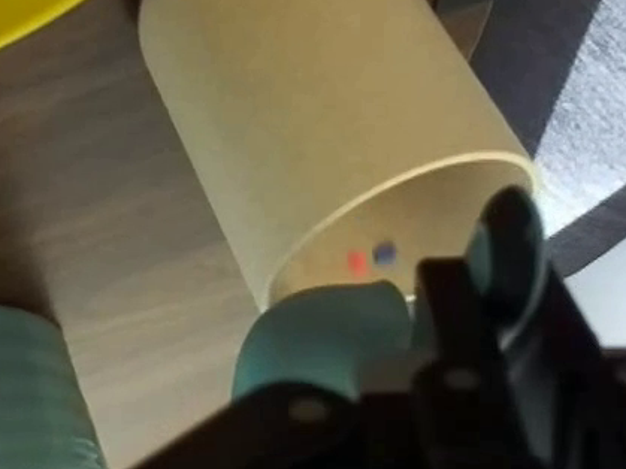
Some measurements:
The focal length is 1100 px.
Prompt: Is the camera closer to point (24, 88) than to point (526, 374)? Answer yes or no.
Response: No.

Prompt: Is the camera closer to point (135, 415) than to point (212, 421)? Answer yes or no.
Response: No.

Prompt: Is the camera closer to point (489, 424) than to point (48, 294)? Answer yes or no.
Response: Yes.

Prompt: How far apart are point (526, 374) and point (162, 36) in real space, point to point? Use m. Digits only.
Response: 0.199

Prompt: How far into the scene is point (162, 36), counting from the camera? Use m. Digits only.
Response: 0.313

